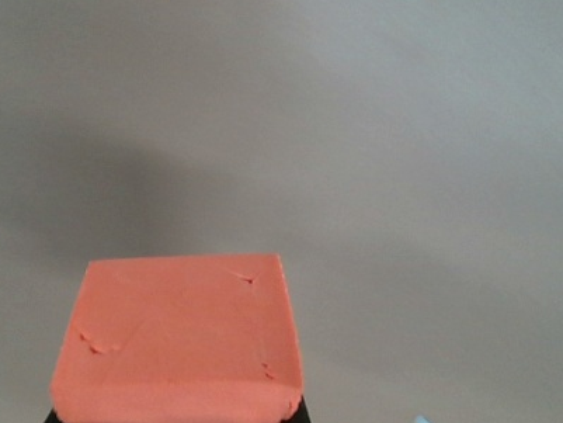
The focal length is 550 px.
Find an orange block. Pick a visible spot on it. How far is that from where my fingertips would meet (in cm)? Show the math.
Where the fingertips would meet: at (182, 405), depth ≈ 16.4 cm
Orange block: at (176, 387), depth ≈ 12.5 cm
Forward = object depth - fingertip depth = 12.5 - 16.4 = -3.9 cm
Right of the fingertips ≈ 0.1 cm
Down from the fingertips ≈ -1.8 cm
Total distance = √(forward² + right² + down²) = √((-3.9)² + 0.1² + (-1.8)²) = 4.3 cm
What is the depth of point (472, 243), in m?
0.285
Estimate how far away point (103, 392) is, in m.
0.125
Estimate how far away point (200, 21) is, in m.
0.256
